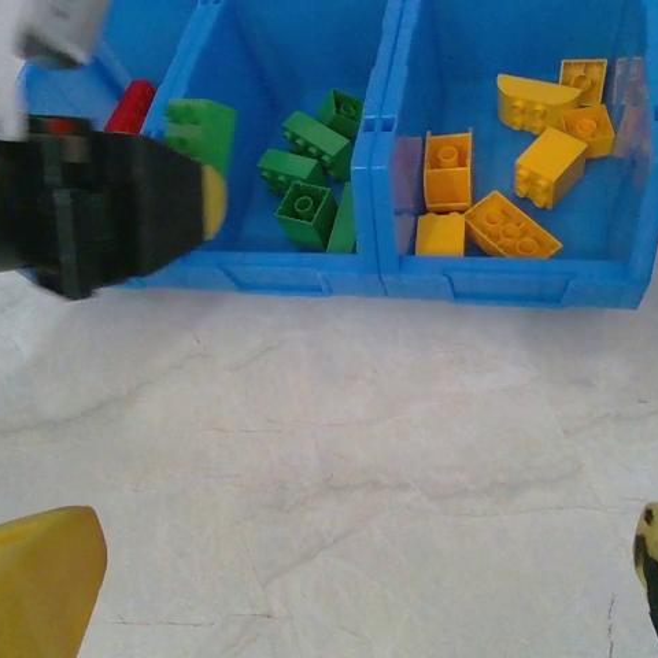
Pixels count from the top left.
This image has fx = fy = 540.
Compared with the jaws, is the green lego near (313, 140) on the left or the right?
left
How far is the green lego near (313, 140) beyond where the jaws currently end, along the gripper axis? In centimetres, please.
37.8 centimetres
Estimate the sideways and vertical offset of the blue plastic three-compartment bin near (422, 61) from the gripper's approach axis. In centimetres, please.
4.0 centimetres right, 7.6 centimetres up
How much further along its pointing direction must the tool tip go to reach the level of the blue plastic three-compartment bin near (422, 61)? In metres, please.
0.343 metres
